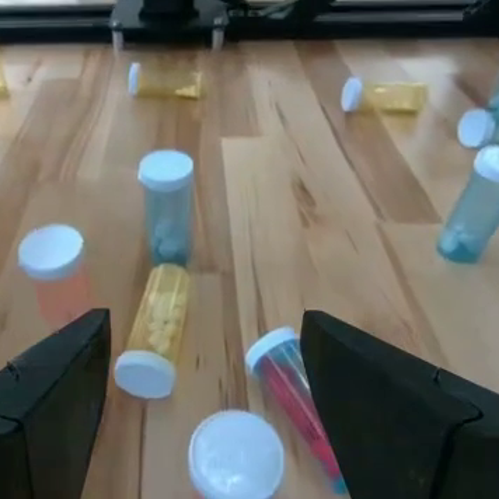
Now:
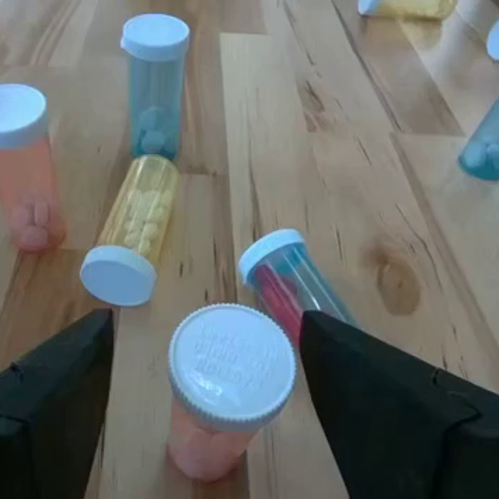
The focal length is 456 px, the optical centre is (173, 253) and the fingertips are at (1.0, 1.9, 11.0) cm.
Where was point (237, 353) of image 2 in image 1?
[241, 452]
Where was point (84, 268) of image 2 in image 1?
[117, 369]
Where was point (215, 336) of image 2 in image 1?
[224, 440]
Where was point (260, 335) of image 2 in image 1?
[257, 436]
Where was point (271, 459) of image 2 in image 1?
out of view
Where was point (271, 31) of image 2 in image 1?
[266, 133]
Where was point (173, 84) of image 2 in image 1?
[180, 206]
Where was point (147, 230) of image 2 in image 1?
[167, 329]
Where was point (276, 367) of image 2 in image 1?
[271, 463]
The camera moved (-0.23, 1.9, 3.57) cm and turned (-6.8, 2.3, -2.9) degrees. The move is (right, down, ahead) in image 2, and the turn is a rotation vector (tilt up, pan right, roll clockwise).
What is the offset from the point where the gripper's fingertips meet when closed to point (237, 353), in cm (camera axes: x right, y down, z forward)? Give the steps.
Match in image 1: (241, 452)
Lens distortion: small
Corrected for the turn = (241, 452) rotated by (6.8, -2.3, 2.9) degrees = (212, 392)
Parallax in y = 392 - 353 = 39 px
Pixels from centre = 392 - 253 = 139 px
Depth = (focal length * move down - pixels from centre * move ahead) / parallax = (456 * 1.9 - 139 * 3.57) / 39 = (866.4 - 496.23) / 39 = 370.17 / 39 = 9.5 cm
Right of the camera = (x - centre x) * depth / focal length = (237 - 173) * 9.5 / 456 = 1.3 cm
Down from the camera = (y - centre y) * depth / focal length = (353 - 253) * 9.5 / 456 = 2.1 cm
From the fingertips = (right, down, depth) - fingertips = (1.3, 2.1, 9.5) - (1.0, 1.9, 11.0) = (0.3, 0.2, -1.5) cm
Between the fingers? yes
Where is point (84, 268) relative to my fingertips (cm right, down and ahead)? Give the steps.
Match in image 1: (117, 369)
Lens distortion: small
Corrected for the turn = (117, 369) rotated by (6.8, -2.3, 2.9) degrees = (95, 310)
Parallax in y = 310 - 268 = 42 px
Pixels from centre = 310 - 253 = 57 px
Depth = (focal length * move down - pixels from centre * move ahead) / parallax = (456 * 1.9 - 57 * 3.57) / 42 = (866.4 - 203.49) / 42 = 662.91 / 42 = 15.8 cm
Right of the camera = (x - centre x) * depth / focal length = (84 - 173) * 15.8 / 456 = -3.1 cm
Down from the camera = (y - centre y) * depth / focal length = (268 - 253) * 15.8 / 456 = 0.5 cm
From the fingertips = (right, down, depth) - fingertips = (-3.1, 0.5, 15.8) - (1.0, 1.9, 11.0) = (-4.1, -1.4, 4.8) cm
Between the fingers? no
